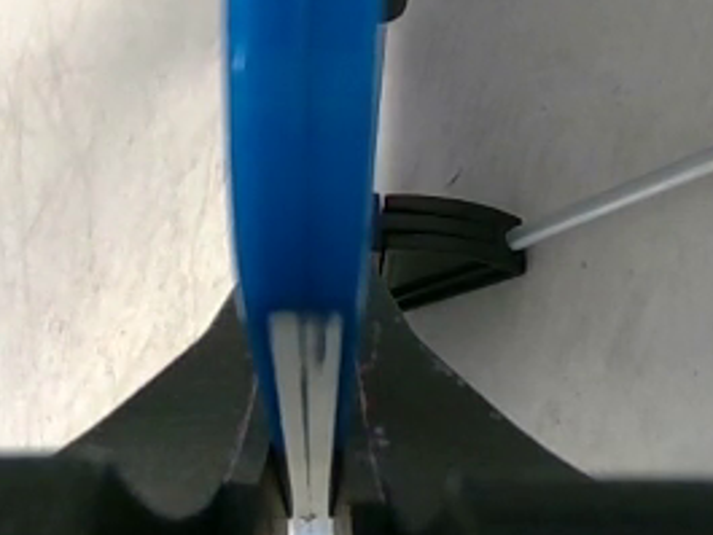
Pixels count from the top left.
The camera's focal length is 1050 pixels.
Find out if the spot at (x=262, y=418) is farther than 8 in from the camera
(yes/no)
no
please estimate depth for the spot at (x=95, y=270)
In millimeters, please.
396 mm
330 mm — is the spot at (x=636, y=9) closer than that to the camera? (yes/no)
yes
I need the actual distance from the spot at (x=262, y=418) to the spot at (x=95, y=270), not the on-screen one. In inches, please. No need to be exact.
13 in
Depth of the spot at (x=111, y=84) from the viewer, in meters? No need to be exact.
0.43 m
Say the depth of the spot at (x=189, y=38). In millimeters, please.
382 mm
